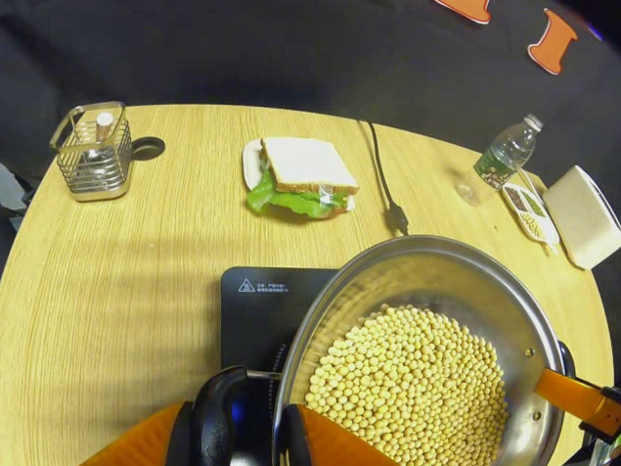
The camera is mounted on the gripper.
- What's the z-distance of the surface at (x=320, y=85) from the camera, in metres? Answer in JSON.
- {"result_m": 0.560}
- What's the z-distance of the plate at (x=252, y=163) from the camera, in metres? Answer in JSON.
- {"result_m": 0.410}
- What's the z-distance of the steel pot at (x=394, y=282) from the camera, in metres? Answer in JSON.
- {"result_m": 0.242}
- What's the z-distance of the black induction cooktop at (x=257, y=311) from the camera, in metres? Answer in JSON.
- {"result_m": 0.237}
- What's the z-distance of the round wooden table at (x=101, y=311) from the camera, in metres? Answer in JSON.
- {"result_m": 0.237}
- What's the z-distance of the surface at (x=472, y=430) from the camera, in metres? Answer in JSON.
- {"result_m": 0.190}
